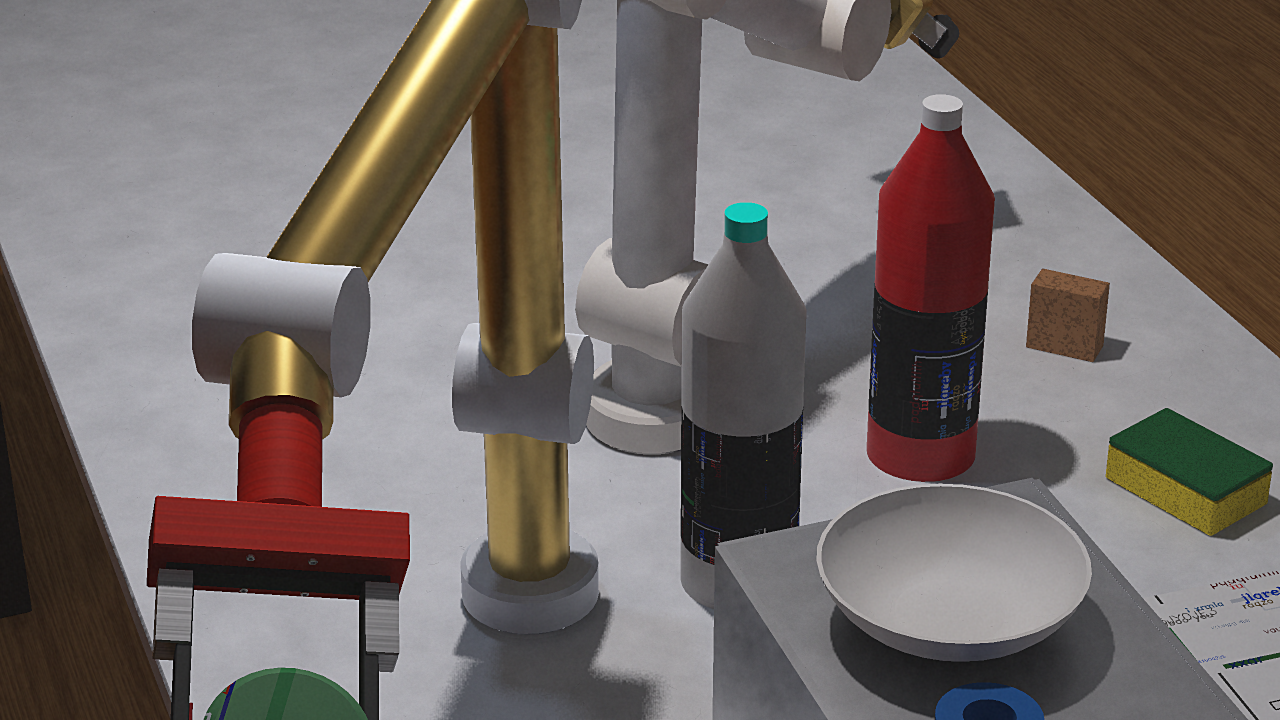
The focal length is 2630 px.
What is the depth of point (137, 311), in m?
2.32
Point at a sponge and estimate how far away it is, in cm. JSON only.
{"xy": [1189, 471], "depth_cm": 203.1}
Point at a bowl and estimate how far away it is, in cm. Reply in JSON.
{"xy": [953, 570], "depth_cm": 171.0}
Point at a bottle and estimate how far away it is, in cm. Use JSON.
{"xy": [739, 399], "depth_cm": 184.6}
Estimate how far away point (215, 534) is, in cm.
143.6
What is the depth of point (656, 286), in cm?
206.4
